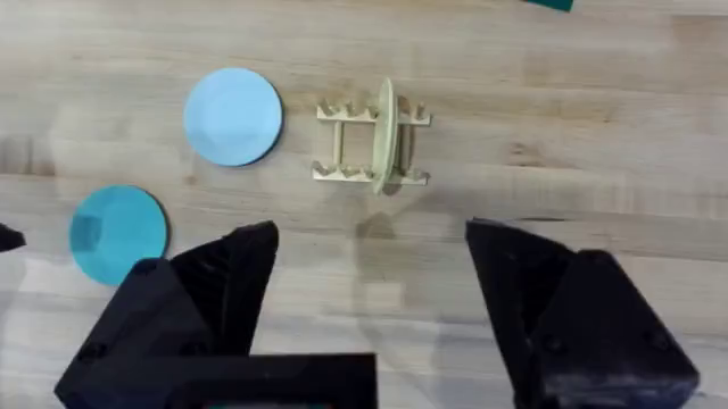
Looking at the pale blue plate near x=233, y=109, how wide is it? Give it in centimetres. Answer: About 11.4 cm, judging by the image.
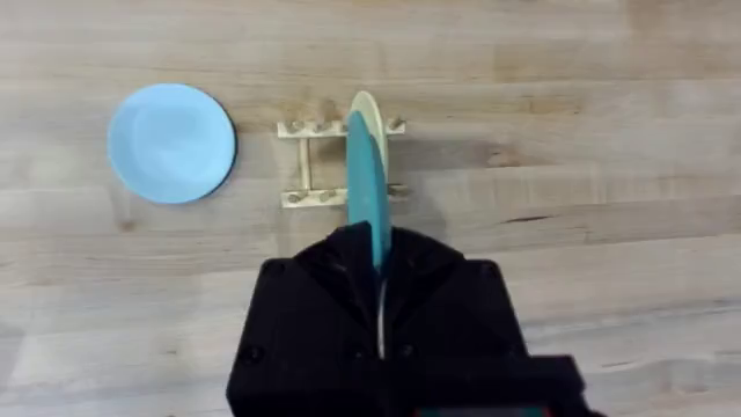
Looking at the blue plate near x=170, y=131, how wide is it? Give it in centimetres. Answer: About 11.6 cm, judging by the image.
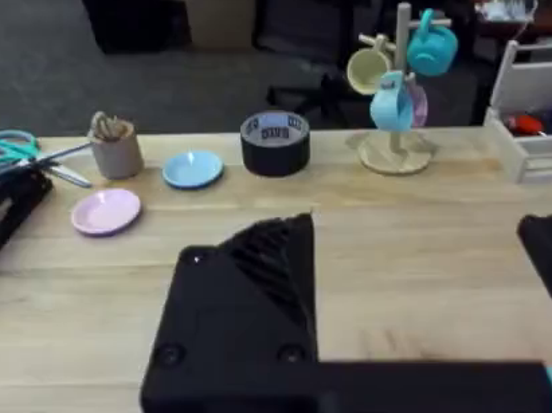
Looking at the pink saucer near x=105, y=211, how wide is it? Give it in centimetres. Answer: About 8.1 cm, judging by the image.
